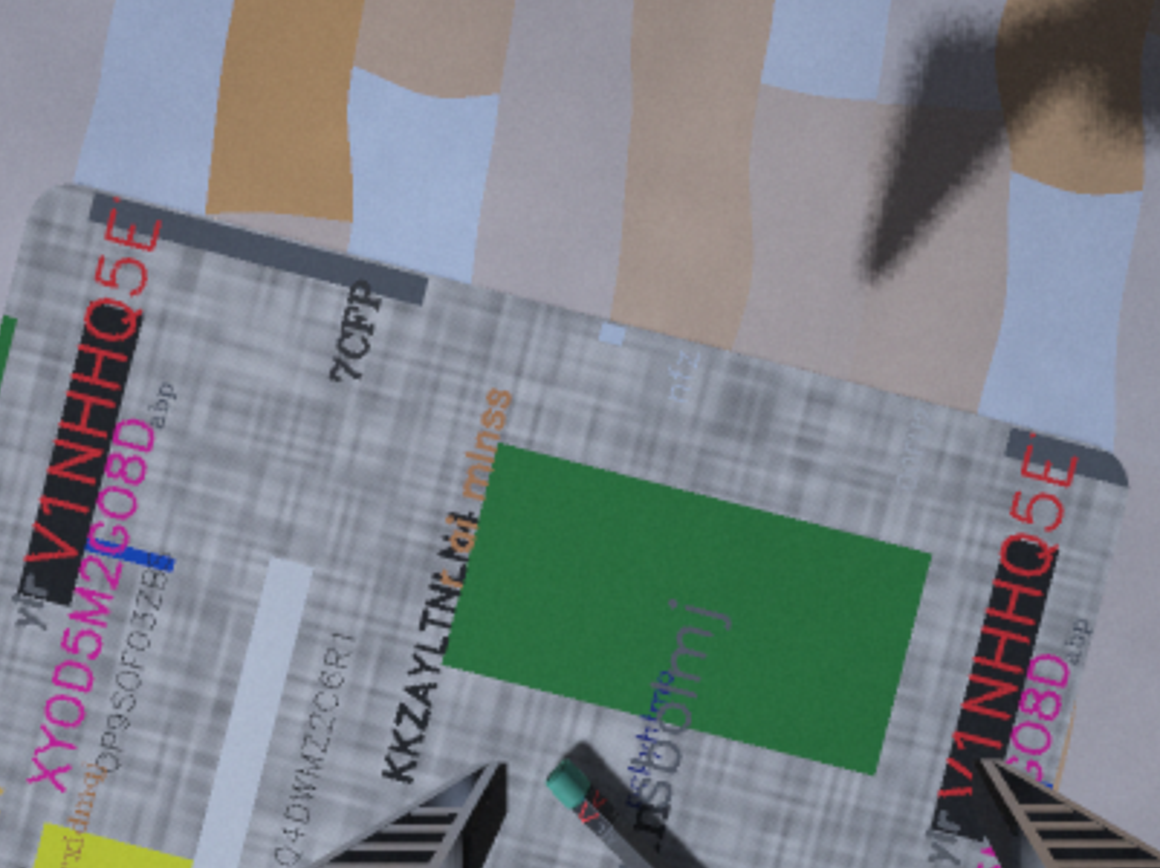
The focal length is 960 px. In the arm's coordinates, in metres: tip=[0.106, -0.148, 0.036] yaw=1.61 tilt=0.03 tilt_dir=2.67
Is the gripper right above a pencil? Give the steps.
Pencil: at (629, 846)
Spot straight below the gripper: (731, 588)
Offset right in the picture: about -0.031 m
Offset up in the picture: about -0.070 m
Picture right, in the arm's axes = (cos(yaw), sin(yaw)) = (cos(1.61), sin(1.61)) = (-0.039, 0.999)
Picture up, in the arm's axes = (-sin(yaw), cos(yaw)) = (-0.999, -0.039)
Move = offset right * picture right + offset up * picture up = -0.031 * (-0.039, 0.999) + (-0.070) * (-0.999, -0.039) = (0.071, -0.028) m
Goal = tip + move = (0.106, -0.148) + (0.071, -0.028) = (0.177, -0.176) m
Length of the move = sqrt(0.071^2 + (-0.028)^2) = 0.076 m
Lined up (within 0.02 m)? 0.076 >= 0.02, so no
